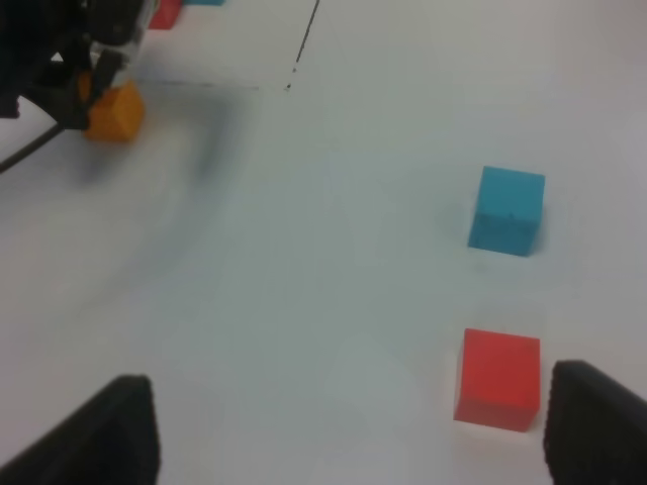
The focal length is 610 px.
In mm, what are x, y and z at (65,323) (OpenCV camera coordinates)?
(-165, 51, 393)

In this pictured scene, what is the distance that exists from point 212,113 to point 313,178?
0.11 m

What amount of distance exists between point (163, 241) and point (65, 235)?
0.229ft

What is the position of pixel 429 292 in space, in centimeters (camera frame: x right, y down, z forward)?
(6.7, 3.2, 39.7)

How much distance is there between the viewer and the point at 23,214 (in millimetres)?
447

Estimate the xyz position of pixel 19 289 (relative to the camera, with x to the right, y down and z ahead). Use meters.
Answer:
(-0.201, 0.030, 0.409)

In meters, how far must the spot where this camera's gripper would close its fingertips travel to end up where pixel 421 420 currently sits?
0.24

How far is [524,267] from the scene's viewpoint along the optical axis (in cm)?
40.5

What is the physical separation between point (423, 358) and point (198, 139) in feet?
0.81

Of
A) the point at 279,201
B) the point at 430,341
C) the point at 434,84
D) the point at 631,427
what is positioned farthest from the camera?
the point at 434,84

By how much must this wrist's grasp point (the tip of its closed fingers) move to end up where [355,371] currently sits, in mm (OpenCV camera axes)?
(15, 46, 246)

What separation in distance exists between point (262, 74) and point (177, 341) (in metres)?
0.26

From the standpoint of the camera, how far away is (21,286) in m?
0.41

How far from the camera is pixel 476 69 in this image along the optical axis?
0.52m

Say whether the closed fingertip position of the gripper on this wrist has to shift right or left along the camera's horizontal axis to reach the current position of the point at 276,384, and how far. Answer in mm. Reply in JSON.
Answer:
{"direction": "left", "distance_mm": 31}

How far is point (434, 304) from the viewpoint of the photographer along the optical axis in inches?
15.40

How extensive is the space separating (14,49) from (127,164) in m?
0.14

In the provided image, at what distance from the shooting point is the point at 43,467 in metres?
0.09

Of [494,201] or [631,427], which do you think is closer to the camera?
[631,427]

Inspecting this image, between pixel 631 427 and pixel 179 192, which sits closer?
pixel 631 427

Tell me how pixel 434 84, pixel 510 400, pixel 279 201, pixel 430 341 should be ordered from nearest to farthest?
1. pixel 510 400
2. pixel 430 341
3. pixel 279 201
4. pixel 434 84

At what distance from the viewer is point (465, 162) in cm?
46.2

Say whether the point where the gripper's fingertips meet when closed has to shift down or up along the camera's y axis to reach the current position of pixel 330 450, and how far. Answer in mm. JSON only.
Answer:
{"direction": "down", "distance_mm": 84}

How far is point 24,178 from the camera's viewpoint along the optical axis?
46.9 cm

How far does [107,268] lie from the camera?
1.368 feet

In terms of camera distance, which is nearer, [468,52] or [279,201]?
[279,201]

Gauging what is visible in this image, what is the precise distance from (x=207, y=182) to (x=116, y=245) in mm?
80
